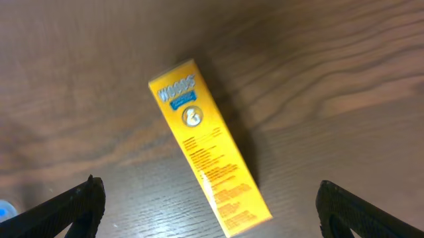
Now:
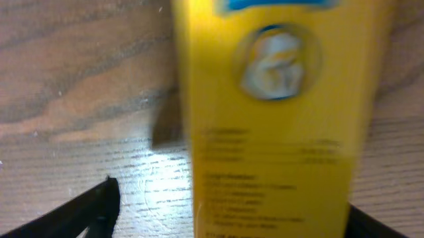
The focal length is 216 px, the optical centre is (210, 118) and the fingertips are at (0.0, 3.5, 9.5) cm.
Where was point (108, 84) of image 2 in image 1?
[146, 132]
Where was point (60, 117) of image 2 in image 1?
[122, 152]
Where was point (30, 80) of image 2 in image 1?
[105, 137]
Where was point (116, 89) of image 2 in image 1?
[149, 134]
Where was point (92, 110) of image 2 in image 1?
[138, 146]
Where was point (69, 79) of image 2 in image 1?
[126, 132]
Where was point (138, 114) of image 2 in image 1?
[162, 144]
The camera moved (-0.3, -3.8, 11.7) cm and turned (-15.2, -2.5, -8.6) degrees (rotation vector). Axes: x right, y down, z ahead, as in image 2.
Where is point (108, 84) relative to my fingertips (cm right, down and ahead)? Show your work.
In image 1: (146, 132)
Lens distortion: small
Corrected for the turn = (146, 132) rotated by (15.2, 2.5, 8.6) degrees = (158, 65)
Disparity in x = 158 − 108 = 50 px
Pixels from centre = 158 − 210 = -52 px
Depth = (focal length × move right − pixels from centre × move ahead) / disparity = (216 × (-0.3) − (-52) × 11.7) / 50 = (-64.8 − (-608.4)) / 50 = 543.6 / 50 = 10.9 cm
Right of the camera = (x − centre x) × depth / focal length = (108 − 210) × 10.9 / 216 = -5.1 cm
Down from the camera = (y − centre y) × depth / focal length = (84 − 118) × 10.9 / 216 = -1.7 cm
From the fingertips = (right, down, depth) − fingertips = (-5.1, -1.7, 10.9) − (0.0, 3.5, 9.5) = (-5.1, -5.2, 1.4) cm
Between the fingers? no
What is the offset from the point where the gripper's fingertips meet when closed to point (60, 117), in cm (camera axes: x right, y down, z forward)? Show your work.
In image 1: (122, 152)
Lens distortion: small
Corrected for the turn = (122, 152) rotated by (15.2, 2.5, 8.6) degrees = (133, 82)
Disparity in x = 133 − 60 = 73 px
Pixels from centre = 133 − 210 = -77 px
Depth = (focal length × move right − pixels from centre × move ahead) / disparity = (216 × (-0.3) − (-77) × 11.7) / 73 = (-64.8 − (-900.9)) / 73 = 836.1 / 73 = 11.5 cm
Right of the camera = (x − centre x) × depth / focal length = (60 − 210) × 11.5 / 216 = -8.0 cm
Down from the camera = (y − centre y) × depth / focal length = (117 − 118) × 11.5 / 216 = -0.1 cm
From the fingertips = (right, down, depth) − fingertips = (-8.0, -0.1, 11.5) − (0.0, 3.5, 9.5) = (-8.0, -3.6, 2.0) cm
Between the fingers? no
